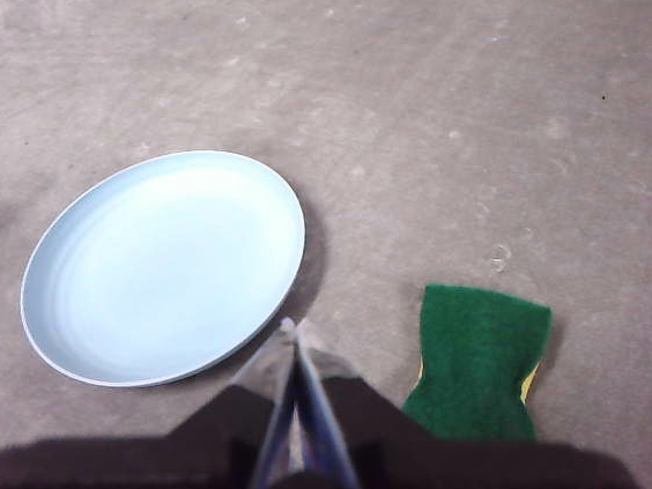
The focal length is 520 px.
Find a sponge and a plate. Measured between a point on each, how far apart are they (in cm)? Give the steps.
Sponge: pixel (484, 336), depth ≈ 27.3 cm
Plate: pixel (170, 261), depth ≈ 38.0 cm
Difference across the image ≈ 19.3 cm
Depth difference = 38.0 - 27.3 = 10.7 cm
Total distance = √(difference across the image² + depth difference²) = √(19.3² + 10.7²) = 22.1 cm
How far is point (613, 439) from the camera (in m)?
0.26
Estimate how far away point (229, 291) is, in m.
0.35
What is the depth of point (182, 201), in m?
0.42
